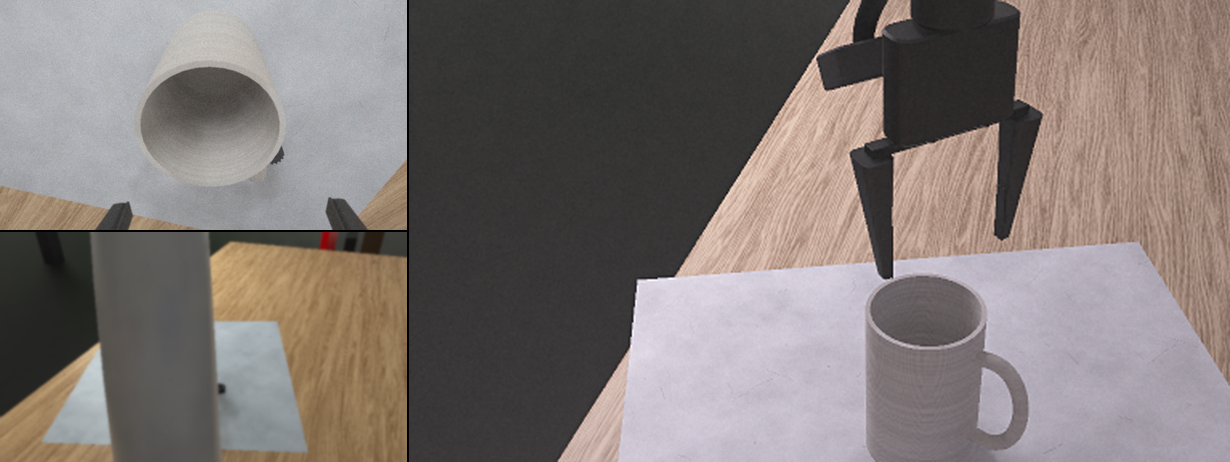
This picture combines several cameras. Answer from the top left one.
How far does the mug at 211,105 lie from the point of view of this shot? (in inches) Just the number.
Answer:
9.4
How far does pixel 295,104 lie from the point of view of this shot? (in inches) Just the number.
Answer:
10.3
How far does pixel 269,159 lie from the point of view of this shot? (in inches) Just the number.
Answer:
6.0
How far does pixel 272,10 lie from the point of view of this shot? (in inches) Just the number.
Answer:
8.7
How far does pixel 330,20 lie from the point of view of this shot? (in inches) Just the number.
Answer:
8.7
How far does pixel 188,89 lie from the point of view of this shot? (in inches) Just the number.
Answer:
9.8
